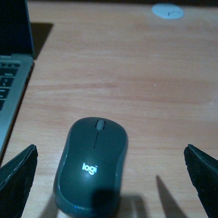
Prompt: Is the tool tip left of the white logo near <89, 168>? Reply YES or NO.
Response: NO.

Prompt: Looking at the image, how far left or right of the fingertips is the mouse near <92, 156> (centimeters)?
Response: 1.0 cm left.

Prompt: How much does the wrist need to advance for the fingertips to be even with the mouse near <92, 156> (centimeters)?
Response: 3.3 cm.

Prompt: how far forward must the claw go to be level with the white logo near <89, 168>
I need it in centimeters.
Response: 2.4 cm.

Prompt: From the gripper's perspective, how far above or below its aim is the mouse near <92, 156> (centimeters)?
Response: 3.6 cm down.

